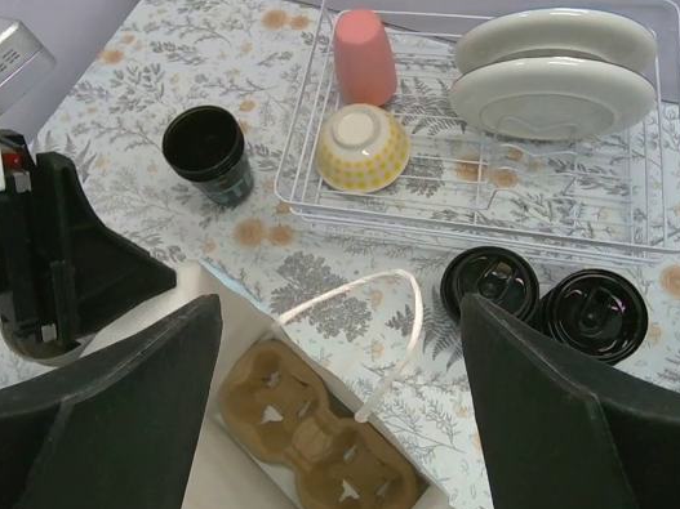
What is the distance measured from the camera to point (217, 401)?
1.631 ft

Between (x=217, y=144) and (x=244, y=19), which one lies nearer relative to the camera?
(x=217, y=144)

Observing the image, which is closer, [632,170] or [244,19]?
[632,170]

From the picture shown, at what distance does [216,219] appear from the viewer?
646 mm

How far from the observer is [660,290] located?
21.57 inches

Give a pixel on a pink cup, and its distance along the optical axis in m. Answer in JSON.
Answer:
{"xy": [363, 54], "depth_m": 0.571}

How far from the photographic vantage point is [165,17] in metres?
0.79

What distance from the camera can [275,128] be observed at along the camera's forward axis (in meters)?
0.69

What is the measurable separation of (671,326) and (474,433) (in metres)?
0.24

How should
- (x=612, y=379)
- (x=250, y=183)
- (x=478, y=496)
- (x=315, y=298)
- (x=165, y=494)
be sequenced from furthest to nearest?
(x=250, y=183) > (x=315, y=298) > (x=478, y=496) > (x=165, y=494) > (x=612, y=379)

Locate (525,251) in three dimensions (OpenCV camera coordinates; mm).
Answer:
(214, -3, 581)

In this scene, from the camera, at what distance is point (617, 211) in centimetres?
58.6

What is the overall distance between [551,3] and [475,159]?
0.21 m

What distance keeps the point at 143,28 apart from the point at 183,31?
70 millimetres

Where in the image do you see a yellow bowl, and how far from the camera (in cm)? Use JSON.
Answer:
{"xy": [363, 144], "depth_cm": 57.8}

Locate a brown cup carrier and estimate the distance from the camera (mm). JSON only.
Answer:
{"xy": [318, 446], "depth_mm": 483}

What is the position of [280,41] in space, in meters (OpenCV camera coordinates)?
(-0.088, -0.317, 0.745)

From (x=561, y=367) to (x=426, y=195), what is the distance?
0.55 m

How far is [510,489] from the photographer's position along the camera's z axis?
106 millimetres

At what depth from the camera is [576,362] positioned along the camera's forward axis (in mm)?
94
